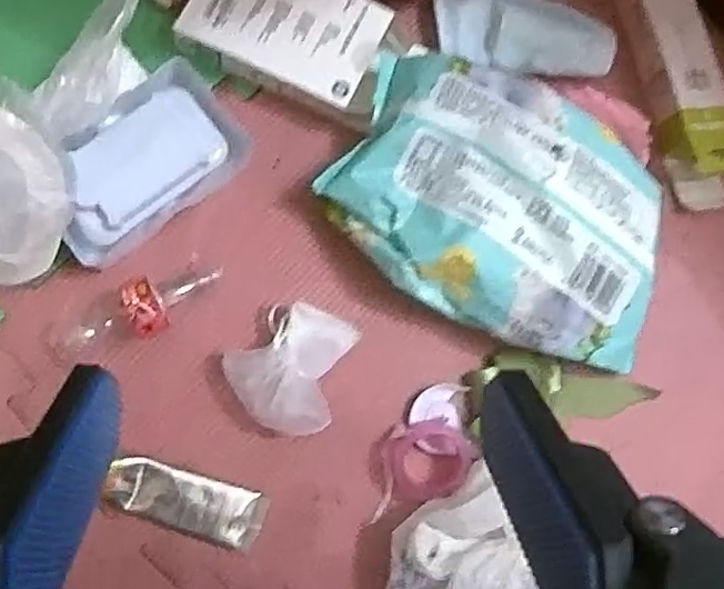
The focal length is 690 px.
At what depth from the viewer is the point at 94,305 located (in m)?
0.367

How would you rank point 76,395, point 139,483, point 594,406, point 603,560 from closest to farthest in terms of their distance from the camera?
point 603,560, point 76,395, point 139,483, point 594,406

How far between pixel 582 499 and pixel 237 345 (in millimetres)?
310

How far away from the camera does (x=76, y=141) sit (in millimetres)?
339

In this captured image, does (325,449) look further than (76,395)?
Yes

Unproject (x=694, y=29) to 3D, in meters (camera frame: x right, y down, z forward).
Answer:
(0.246, -0.181, 0.422)

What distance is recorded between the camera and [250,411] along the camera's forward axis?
354 mm

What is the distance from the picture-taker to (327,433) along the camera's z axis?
1.249ft

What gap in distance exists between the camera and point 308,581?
0.368m

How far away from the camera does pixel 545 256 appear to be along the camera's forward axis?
0.368 metres

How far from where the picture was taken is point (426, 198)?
1.189 feet

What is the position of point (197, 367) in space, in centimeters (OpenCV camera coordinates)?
(-9.2, 4.2, 37.3)

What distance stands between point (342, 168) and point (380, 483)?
180 millimetres

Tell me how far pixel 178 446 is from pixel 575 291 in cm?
23.8

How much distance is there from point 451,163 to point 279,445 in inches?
7.17

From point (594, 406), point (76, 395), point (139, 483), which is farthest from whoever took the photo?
point (594, 406)

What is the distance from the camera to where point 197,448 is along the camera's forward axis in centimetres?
36.7

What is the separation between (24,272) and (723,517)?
1.588ft

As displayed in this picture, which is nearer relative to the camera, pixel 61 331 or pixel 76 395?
pixel 76 395

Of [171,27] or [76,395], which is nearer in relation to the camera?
[76,395]

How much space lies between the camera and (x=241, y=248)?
0.386m

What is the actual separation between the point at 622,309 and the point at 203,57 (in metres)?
0.298

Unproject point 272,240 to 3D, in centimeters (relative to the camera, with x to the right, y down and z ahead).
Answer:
(-5.2, -3.1, 38.9)
